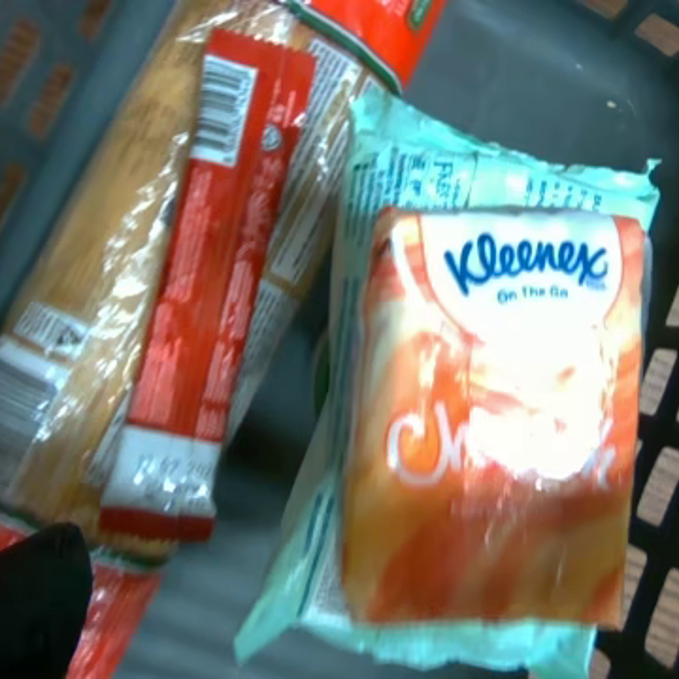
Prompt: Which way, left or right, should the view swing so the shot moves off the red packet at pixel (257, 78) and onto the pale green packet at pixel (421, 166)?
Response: right

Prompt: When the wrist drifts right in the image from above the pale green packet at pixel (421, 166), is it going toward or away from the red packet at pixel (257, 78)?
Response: away from

